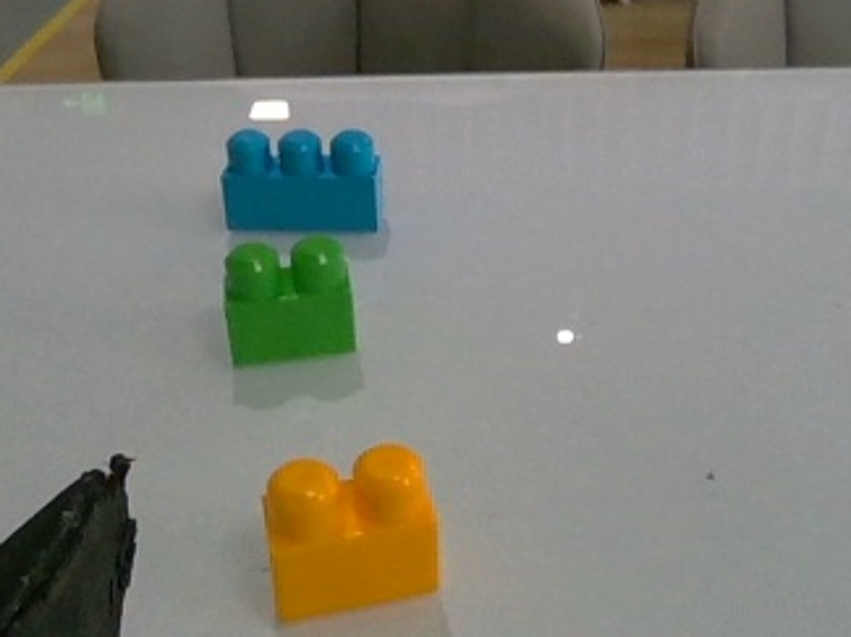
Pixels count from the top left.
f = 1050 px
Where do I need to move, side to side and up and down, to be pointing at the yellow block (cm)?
3.8 centimetres to the left and 21.7 centimetres down, roughly.
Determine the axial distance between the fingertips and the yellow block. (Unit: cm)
The yellow block is 19.9 centimetres ahead.
